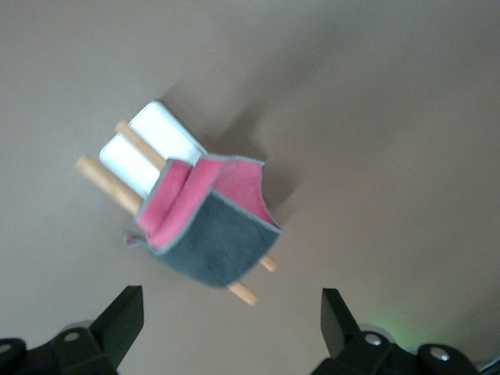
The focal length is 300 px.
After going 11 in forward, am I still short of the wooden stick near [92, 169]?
No

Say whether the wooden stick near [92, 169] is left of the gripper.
Yes

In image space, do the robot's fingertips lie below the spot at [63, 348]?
No

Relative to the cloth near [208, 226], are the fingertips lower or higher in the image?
Lower

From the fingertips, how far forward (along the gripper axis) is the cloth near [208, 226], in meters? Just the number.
0.160

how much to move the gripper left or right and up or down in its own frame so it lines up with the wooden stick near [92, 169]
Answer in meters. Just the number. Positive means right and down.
[-0.137, -0.071]

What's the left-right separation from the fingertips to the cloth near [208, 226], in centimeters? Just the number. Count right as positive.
-3.6

